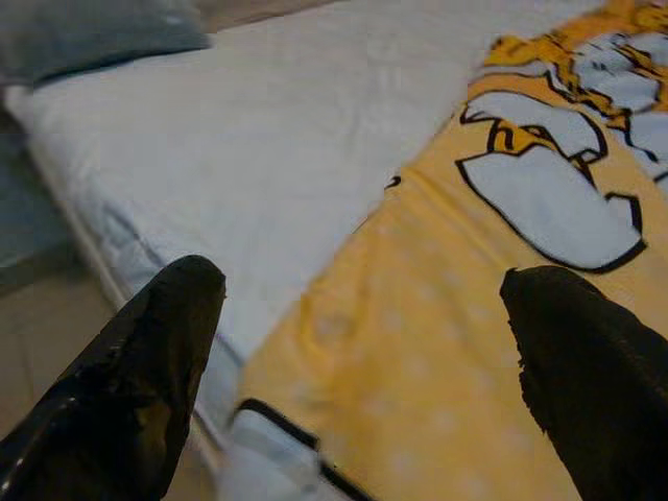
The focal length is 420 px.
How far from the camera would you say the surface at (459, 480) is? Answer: 18 cm
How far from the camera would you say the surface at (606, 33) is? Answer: 71 cm
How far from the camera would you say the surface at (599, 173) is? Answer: 33 cm
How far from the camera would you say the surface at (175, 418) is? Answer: 7 cm
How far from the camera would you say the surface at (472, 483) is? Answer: 18 cm
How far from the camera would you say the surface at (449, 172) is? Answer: 33 cm
